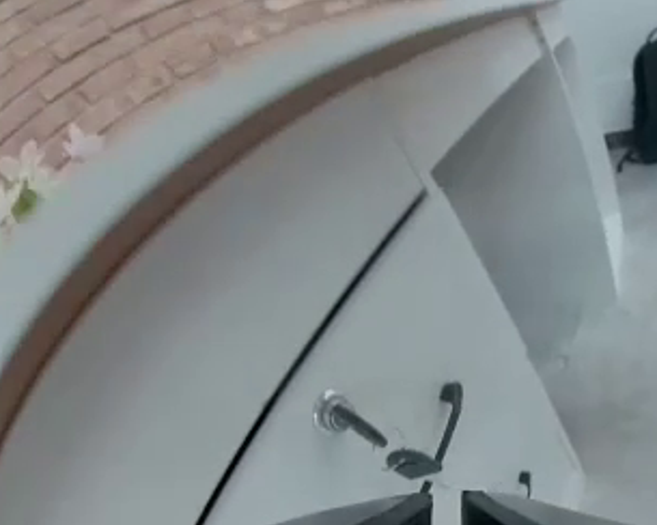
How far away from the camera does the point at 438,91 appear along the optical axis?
26.1 cm

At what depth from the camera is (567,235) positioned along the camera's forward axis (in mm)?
663

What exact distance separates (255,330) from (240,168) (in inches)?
2.75

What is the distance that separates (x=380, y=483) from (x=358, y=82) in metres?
0.240

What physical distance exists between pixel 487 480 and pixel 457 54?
16.44 inches

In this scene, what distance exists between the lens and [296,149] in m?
0.169

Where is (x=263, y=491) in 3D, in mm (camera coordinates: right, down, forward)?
(-35, 97, 128)

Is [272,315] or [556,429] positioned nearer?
[272,315]

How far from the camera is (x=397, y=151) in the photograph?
212mm

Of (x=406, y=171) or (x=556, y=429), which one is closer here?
(x=406, y=171)

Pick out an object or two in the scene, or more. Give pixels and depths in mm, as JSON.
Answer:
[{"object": "key", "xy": [339, 416], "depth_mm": 151}]

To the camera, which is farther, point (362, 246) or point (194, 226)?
point (362, 246)

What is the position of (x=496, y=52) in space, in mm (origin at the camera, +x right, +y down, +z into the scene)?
(186, -278, 353)

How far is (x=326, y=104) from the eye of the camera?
185 millimetres

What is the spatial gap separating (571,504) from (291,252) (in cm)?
68.2

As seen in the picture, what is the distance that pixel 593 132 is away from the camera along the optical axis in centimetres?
69.8

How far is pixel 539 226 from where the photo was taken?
2.299 ft

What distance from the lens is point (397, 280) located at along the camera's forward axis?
0.193m
